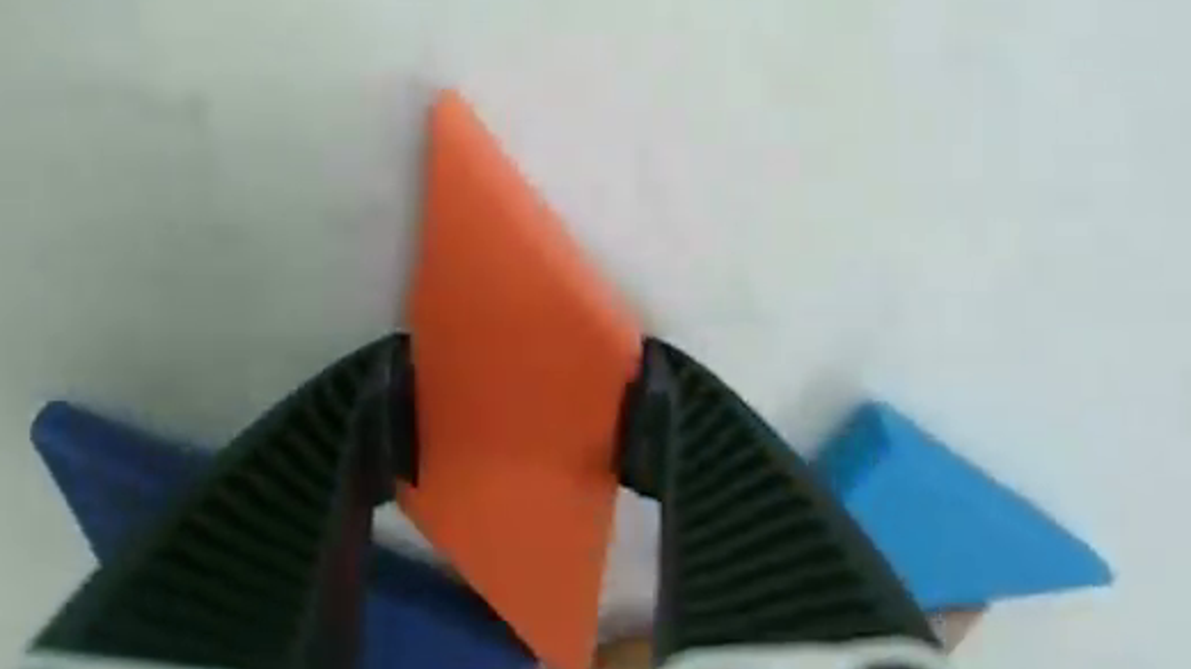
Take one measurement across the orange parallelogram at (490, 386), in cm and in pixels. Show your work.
Real size: about 2.4 cm
Opposite edges: (412, 377), (621, 403)
Apparent size = sqrt((621 - 412)^2 + (403 - 377)^2) = 211 px
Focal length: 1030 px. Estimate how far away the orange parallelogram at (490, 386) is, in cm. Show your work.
Distance = focal length * real size / apparent size = 1030 * 2.4 / 211 = 11.7 cm
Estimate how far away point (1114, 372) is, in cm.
12.0
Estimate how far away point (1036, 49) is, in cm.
10.6
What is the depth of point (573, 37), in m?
0.107
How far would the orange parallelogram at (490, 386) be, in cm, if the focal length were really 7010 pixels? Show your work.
Distance = focal length * real size / apparent size = 7010 * 2.4 / 211 = 79.7 cm
